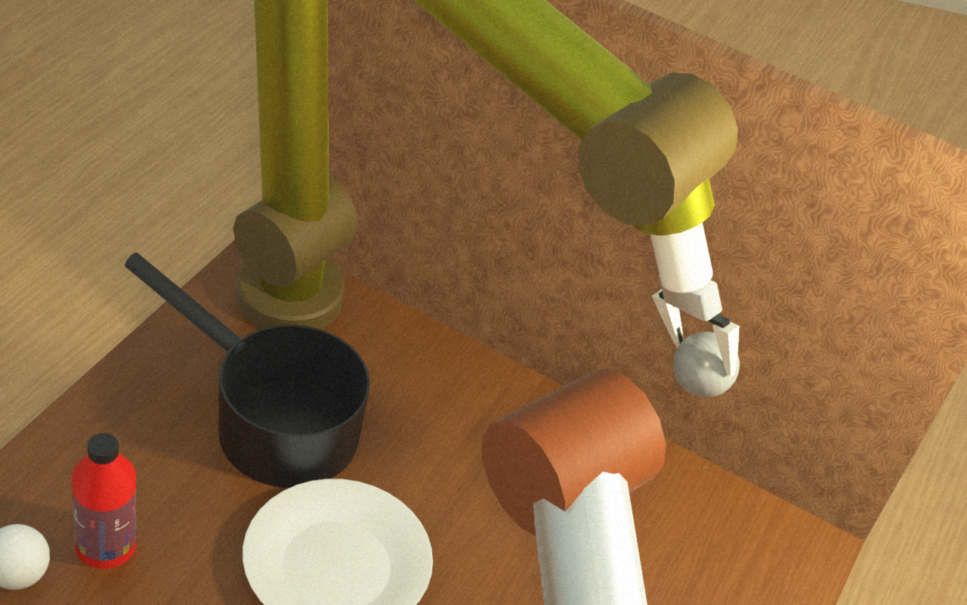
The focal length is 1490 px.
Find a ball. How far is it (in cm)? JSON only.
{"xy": [22, 556], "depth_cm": 150.6}
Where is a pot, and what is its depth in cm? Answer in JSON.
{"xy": [279, 393], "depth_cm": 178.8}
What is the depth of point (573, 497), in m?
1.20
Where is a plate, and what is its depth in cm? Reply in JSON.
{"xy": [337, 547], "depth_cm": 164.4}
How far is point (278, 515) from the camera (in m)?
1.65
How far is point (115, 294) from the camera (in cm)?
275.8
